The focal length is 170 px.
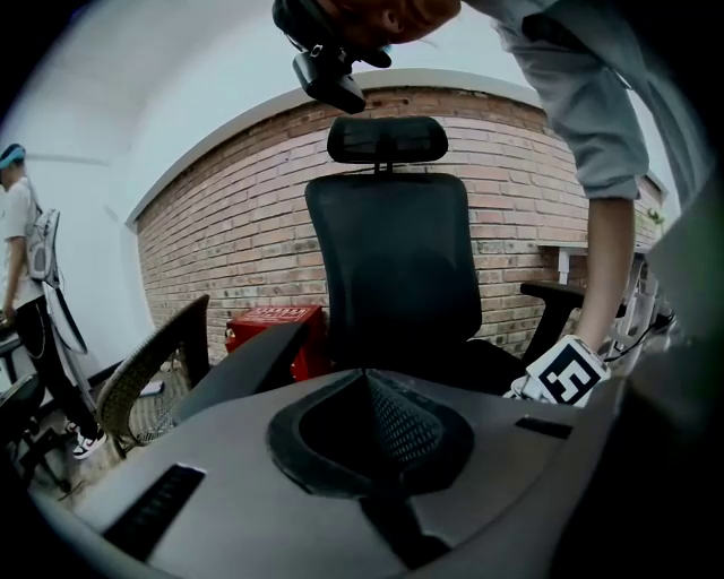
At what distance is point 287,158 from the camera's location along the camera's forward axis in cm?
71.2

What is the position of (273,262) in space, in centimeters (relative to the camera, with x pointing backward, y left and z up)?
(-81.3, 42.9, 11.6)

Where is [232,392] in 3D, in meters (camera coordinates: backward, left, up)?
(-0.134, 0.128, -0.111)

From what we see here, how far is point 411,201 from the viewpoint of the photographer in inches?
20.26

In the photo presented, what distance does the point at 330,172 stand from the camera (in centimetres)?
69.5

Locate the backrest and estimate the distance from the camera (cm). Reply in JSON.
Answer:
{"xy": [390, 260], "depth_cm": 51.8}

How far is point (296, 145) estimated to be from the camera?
0.694 m

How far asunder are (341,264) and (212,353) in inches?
52.71

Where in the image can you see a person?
[16, 224]

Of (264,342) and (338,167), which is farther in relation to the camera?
(338,167)

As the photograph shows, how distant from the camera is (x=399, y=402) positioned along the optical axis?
73 millimetres

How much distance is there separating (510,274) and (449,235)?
1.380ft

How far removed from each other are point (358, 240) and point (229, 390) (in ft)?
1.563

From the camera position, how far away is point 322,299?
2.621ft

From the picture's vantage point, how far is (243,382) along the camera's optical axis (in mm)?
146

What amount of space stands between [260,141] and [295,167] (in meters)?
0.345

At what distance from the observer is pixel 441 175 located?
0.532 metres

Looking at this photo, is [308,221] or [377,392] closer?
[377,392]

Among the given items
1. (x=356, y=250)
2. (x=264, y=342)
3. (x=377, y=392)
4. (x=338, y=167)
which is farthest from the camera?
(x=338, y=167)
